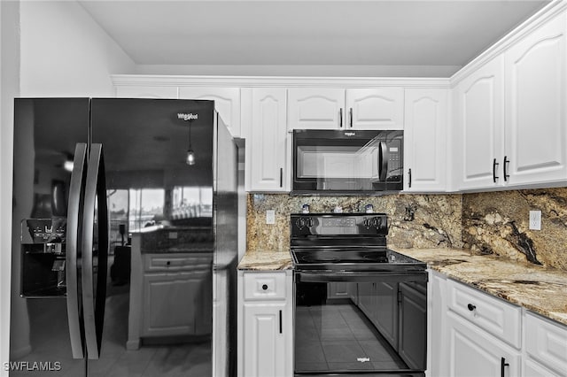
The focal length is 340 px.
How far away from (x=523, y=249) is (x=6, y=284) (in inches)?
108

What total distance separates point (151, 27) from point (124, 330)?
1.87 m

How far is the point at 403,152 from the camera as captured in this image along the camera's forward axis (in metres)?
2.32

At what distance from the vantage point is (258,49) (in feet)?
8.30

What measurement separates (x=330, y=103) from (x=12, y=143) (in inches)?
72.3

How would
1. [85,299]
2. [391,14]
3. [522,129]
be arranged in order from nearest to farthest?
[85,299] → [522,129] → [391,14]

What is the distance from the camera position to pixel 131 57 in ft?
8.82

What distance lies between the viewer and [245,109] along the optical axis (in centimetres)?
240

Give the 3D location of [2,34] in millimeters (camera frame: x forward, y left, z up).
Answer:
(1425, 1186, 648)

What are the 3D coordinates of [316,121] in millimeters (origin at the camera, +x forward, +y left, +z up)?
(2422, -238, 479)

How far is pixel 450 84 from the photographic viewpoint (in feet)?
8.02

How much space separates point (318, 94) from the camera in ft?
7.93

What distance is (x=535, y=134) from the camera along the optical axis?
164 cm

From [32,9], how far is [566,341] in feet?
8.41

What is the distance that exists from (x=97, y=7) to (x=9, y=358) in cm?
187

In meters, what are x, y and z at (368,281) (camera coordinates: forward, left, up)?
(2.03, -0.51, -0.56)

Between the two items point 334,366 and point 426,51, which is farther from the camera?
point 426,51

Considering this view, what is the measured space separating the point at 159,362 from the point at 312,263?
101cm

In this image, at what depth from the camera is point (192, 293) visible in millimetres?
1372

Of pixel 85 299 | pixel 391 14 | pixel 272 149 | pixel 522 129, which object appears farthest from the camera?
pixel 272 149

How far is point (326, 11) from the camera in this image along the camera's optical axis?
79.4 inches

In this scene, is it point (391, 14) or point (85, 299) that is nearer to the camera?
point (85, 299)

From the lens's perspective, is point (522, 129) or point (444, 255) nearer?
point (522, 129)
